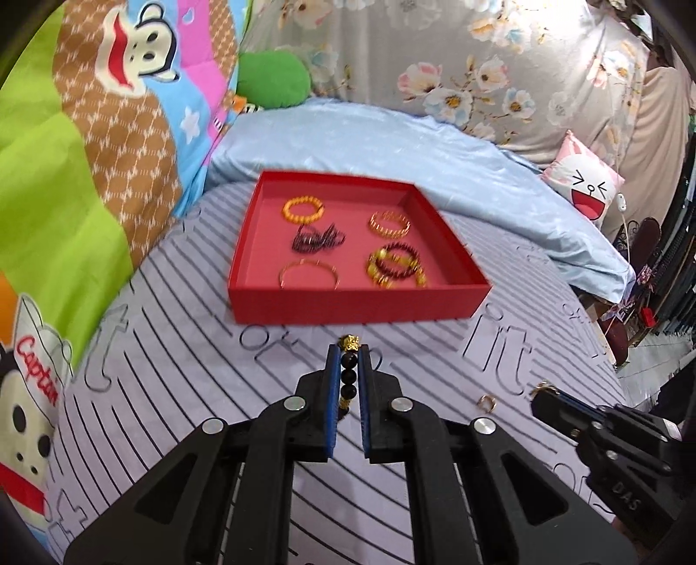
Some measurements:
Operator: What's the depth of the surface at (x=312, y=79) in this frame in centimetres? Roughly is fine. Reply in plain English.
Robot: The z-distance from the camera to the surface at (x=312, y=79) is 87 centimetres.
Operator: Measure the straight-line distance from the surface at (x=323, y=270) to the surface at (x=312, y=79). Use centimetres. Roughly is fine. Reply in plain English.
Robot: Straight-line distance, the surface at (x=323, y=270) to the surface at (x=312, y=79): 103 centimetres.
Operator: What's the straight distance from the surface at (x=255, y=132) over to the surface at (x=399, y=104) in centimetres? Roughly is fine. Reply in plain English.
Robot: The surface at (x=255, y=132) and the surface at (x=399, y=104) sit about 75 centimetres from each other.
Operator: Depth of the surface at (x=323, y=270) from the viewer in centimetres? Roughly is fine. Reply in plain English.
Robot: Along the camera's viewing axis, the surface at (x=323, y=270) is 28 centimetres out.
Operator: which one is more distant the surface at (x=255, y=132) or the surface at (x=399, y=104)
Reply in plain English.
Robot: Of the surface at (x=255, y=132) and the surface at (x=399, y=104), the more remote from the camera is the surface at (x=399, y=104).
Operator: The surface at (x=256, y=249) and the surface at (x=388, y=484): which of them is farther from the lens? Reply in plain English.
Robot: Of the surface at (x=256, y=249) and the surface at (x=388, y=484), the more distant from the viewpoint is the surface at (x=256, y=249).
Operator: is the camera less than 80 centimetres away from the surface at (x=283, y=206)
Robot: Yes.
